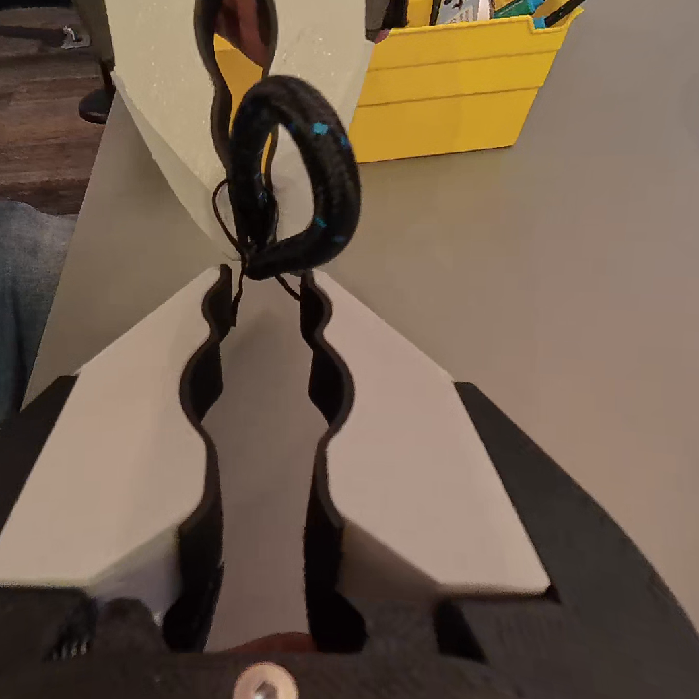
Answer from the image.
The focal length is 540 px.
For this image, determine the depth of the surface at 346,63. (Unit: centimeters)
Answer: 12.8 centimeters
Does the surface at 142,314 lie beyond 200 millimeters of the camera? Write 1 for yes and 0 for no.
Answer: 1
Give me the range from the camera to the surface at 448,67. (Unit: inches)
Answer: 14.8 inches
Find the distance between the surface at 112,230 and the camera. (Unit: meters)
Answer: 0.363 meters
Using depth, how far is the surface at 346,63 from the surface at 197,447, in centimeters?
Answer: 9.9 centimeters
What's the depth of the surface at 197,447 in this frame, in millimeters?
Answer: 78 millimeters
